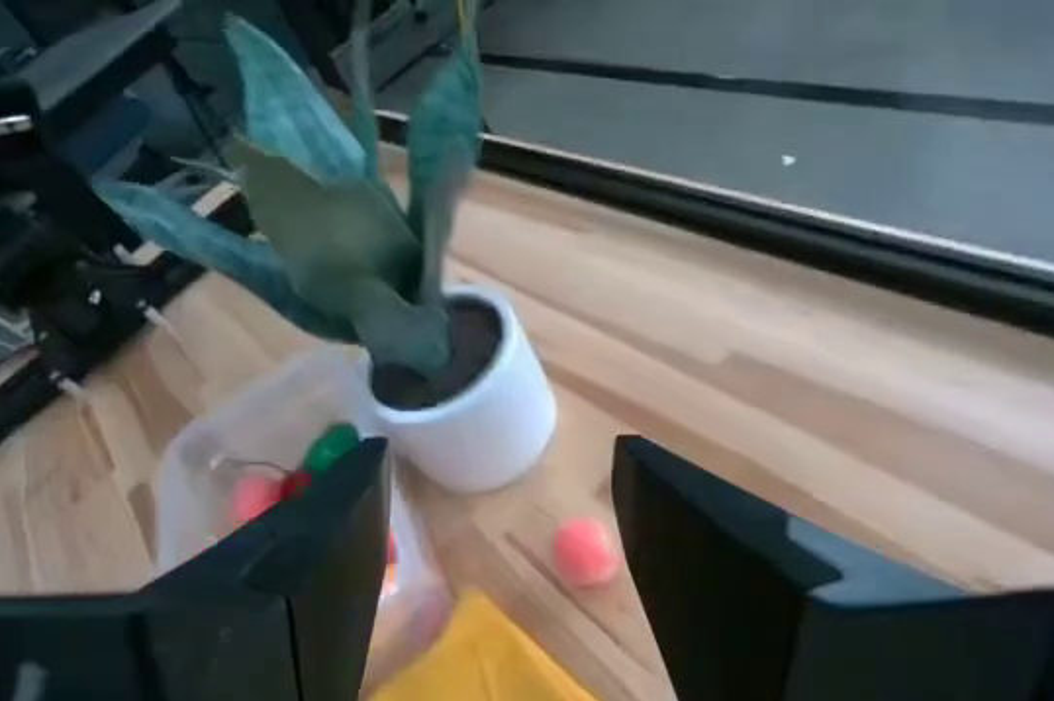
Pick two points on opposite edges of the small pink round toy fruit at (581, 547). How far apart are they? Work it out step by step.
Actual size ~ 3.0 cm
Edges: (572, 519), (594, 584)
Apparent size = sqrt((594 - 572)**2 + (584 - 519)**2) = 69 px
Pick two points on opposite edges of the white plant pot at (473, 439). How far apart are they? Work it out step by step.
Actual size ~ 8.8 cm
Edges: (401, 451), (530, 346)
Apparent size = sqrt((530 - 401)**2 + (451 - 346)**2) = 166 px
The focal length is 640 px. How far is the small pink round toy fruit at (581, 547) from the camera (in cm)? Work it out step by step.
Distance = focal length * actual size / apparent size = 640 * 3.0 / 69 = 27.8 cm
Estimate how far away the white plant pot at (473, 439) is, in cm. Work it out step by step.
Distance = focal length * actual size / apparent size = 640 * 8.8 / 166 = 33.9 cm
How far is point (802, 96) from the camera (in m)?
1.812
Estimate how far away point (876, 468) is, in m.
0.282
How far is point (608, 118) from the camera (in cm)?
215.4
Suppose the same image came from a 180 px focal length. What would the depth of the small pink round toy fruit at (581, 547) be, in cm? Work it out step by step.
Distance = focal length * actual size / apparent size = 180 * 3.0 / 69 = 7.8 cm
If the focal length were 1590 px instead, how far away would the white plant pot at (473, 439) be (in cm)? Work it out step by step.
Distance = focal length * actual size / apparent size = 1590 * 8.8 / 166 = 84.3 cm
